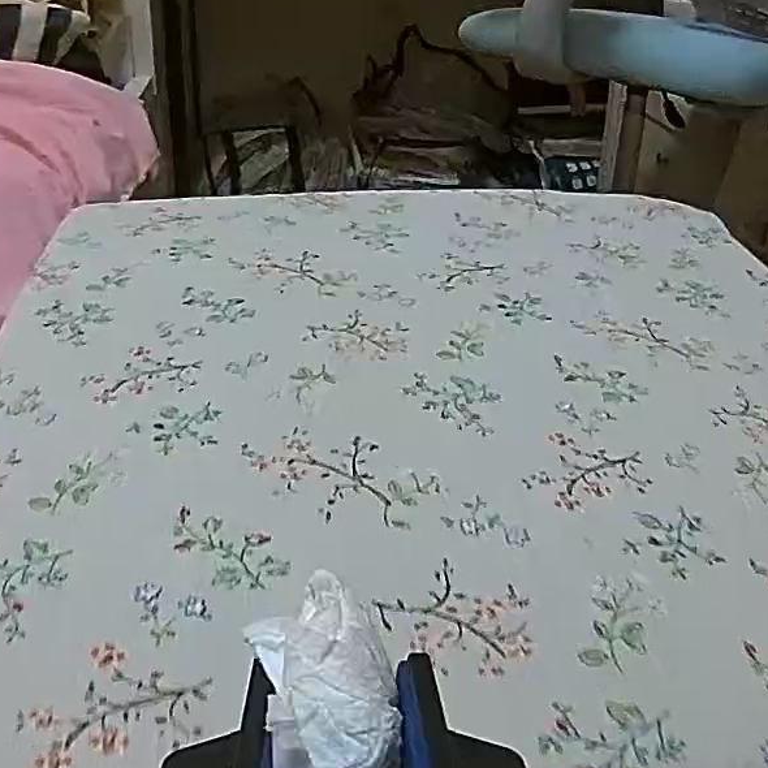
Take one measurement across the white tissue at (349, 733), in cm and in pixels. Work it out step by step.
True size ≈ 1.6 cm
Endpoints: (273, 748), (398, 725)
Apparent size = √((398 - 273)² + (748 - 725)²) = 127 px
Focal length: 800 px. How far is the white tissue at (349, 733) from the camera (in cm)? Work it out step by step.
Depth = focal length · true size / apparent size = 800 · 1.6 / 127 = 10.1 cm
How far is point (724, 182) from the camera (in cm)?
103.4
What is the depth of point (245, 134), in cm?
150.7
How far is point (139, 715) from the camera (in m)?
0.228
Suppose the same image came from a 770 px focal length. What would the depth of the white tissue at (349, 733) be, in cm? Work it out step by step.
Depth = focal length · true size / apparent size = 770 · 1.6 / 127 = 9.7 cm
